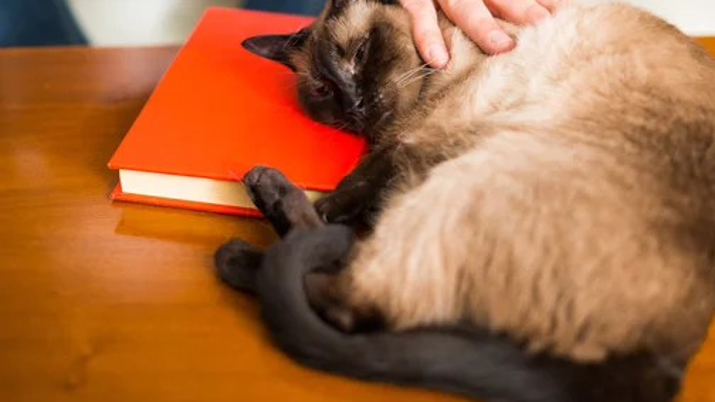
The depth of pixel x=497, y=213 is 70.3 centimeters.
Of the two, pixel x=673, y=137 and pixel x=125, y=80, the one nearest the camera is pixel x=673, y=137.
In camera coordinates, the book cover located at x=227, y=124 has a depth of 83.6 centimeters.
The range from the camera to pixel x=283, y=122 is 84.8 centimeters.
